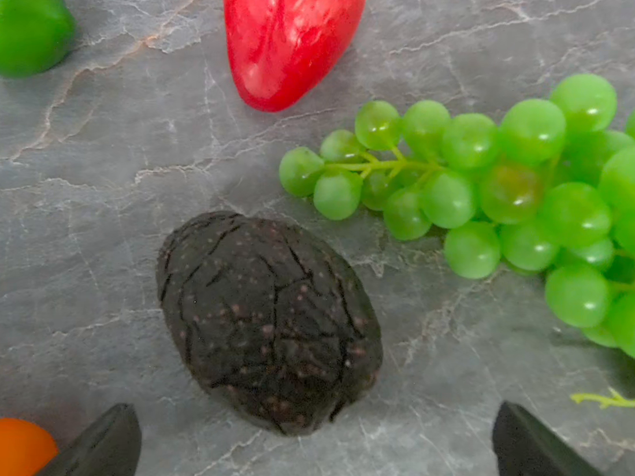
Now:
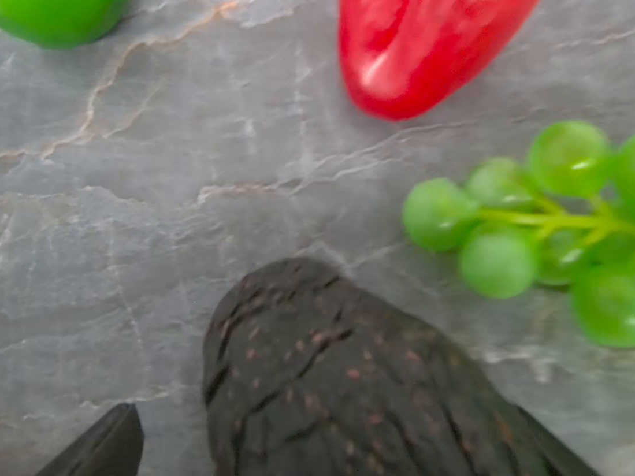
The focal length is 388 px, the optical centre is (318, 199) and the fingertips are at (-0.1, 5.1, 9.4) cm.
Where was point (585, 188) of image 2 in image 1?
[388, 143]
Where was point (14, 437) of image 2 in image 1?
[3, 364]
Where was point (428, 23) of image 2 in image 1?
[279, 44]
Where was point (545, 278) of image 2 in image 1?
[370, 205]
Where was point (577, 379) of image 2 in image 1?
[401, 272]
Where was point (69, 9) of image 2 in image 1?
[27, 48]
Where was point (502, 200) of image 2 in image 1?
[342, 157]
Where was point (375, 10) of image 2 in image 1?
[247, 37]
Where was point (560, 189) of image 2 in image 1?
[373, 145]
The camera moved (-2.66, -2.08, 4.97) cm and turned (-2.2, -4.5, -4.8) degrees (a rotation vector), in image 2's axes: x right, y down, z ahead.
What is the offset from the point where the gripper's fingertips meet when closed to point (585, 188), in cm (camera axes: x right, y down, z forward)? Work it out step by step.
Same point in image 1: (388, 143)
Lens distortion: small
Without the rotation = (388, 143) rotated by (2.2, 4.5, 4.8) degrees = (426, 134)
Disparity in x = 426 - 585 = -159 px
Pixels from centre = 426 - 318 = 108 px
Depth = (focal length * move right - pixels from centre * move ahead) / disparity = (388 * (-2.66) - 108 * 4.97) / (-159) = (-1032.08 - 536.76) / (-159) = -1568.84 / (-159) = 9.9 cm
Right of the camera = (x - centre x) * depth / focal length = (585 - 318) * 9.9 / 388 = 6.8 cm
Down from the camera = (y - centre y) * depth / focal length = (188 - 199) * 9.9 / 388 = -0.3 cm
From the fingertips = (right, down, depth) - fingertips = (6.8, -0.3, 9.9) - (-0.1, 5.1, 9.4) = (6.9, -5.4, 0.5) cm
Would closing now pinch that exact spot? no
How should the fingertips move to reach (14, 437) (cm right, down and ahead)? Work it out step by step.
Same point in image 1: (3, 364)
Lens distortion: small
Without the rotation = (3, 364) rotated by (2.2, 4.5, 4.8) degrees = (43, 314)
Disparity in y = 314 - 437 = -123 px
Pixels from centre = 314 - 199 = 115 px
Depth = (focal length * move down - pixels from centre * move ahead) / disparity = (388 * (-2.08) - 115 * 4.97) / (-123) = (-807.04 - 571.55) / (-123) = -1378.59 / (-123) = 11.2 cm
Right of the camera: about -8.8 cm
Down from the camera: about 6.4 cm
From the fingertips = (right, down, depth) - fingertips = (-8.8, 6.4, 11.2) - (-0.1, 5.1, 9.4) = (-8.7, 1.3, 1.8) cm
Would closing now pinch that exact spot? no
